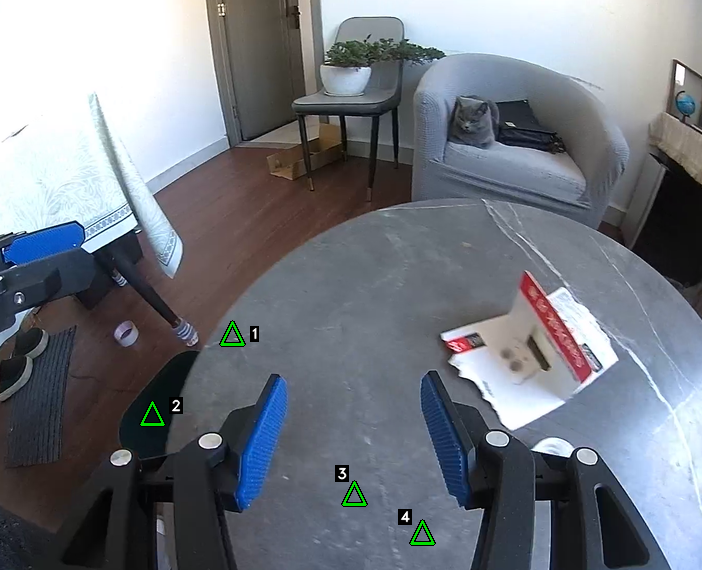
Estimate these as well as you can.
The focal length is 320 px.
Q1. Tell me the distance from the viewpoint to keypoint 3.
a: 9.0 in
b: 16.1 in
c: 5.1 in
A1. c

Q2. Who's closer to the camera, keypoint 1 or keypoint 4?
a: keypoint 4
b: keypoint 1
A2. a

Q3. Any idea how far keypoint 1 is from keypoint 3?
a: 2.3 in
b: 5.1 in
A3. b

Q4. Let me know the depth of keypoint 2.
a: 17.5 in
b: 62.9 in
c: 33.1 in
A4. a

